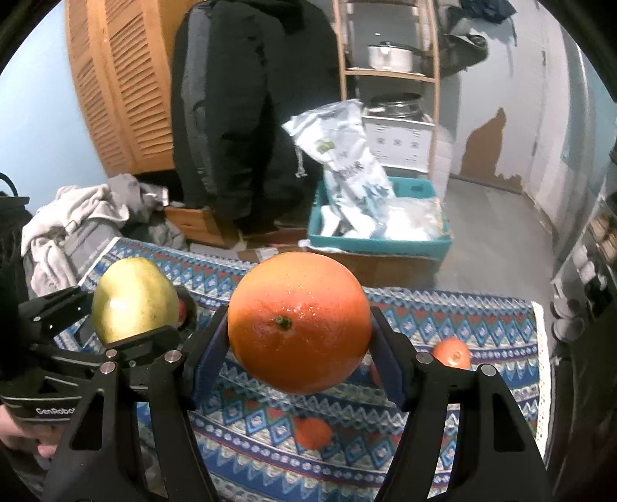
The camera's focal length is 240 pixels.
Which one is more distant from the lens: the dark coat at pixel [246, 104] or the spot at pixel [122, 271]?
dark coat at pixel [246, 104]
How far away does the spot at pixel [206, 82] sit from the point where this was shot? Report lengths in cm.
47.2
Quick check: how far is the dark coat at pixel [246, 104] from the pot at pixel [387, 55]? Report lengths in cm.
45.4
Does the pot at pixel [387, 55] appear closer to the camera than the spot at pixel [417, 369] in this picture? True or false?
false
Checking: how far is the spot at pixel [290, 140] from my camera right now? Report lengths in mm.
594
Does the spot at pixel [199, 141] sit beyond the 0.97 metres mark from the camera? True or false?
false
